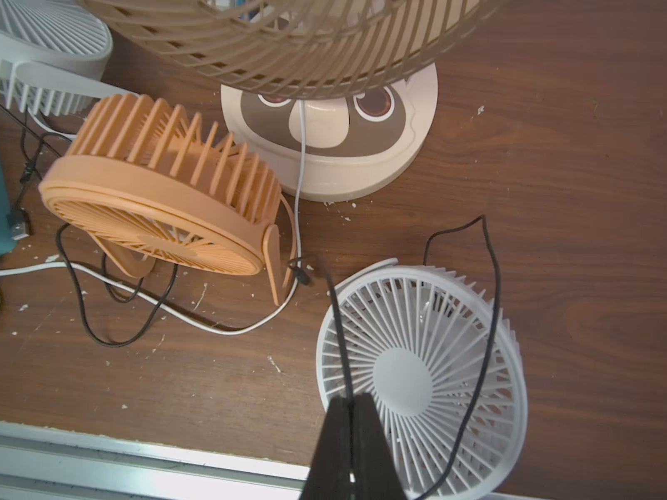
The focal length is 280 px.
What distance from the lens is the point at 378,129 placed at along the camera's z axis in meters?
0.258

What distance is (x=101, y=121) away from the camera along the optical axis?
157 mm

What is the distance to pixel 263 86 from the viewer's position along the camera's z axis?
180 mm

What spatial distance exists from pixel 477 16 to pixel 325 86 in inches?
3.59

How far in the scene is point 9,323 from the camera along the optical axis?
269mm

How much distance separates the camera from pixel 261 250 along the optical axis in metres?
0.184

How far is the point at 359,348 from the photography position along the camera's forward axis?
18.3cm

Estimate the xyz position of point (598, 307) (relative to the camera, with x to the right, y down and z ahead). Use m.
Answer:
(0.241, 0.049, 0.253)

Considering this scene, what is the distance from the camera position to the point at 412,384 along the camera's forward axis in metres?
0.171

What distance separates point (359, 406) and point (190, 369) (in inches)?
9.09

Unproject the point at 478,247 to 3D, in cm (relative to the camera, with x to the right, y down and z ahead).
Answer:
(13.7, -0.2, 26.4)

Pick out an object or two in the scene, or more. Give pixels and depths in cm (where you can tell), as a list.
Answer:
- orange fan (163,203): 14.3 cm
- thin black cord (338,324)
- flat white fan (418,372): 17.1 cm
- loose plug (18,223): 27.8 cm

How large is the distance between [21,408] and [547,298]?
492 mm

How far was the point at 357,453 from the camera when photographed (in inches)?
2.63

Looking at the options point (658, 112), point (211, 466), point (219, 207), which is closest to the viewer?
point (219, 207)

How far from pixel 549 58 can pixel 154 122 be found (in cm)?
36.7

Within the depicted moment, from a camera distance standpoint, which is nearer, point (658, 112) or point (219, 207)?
point (219, 207)
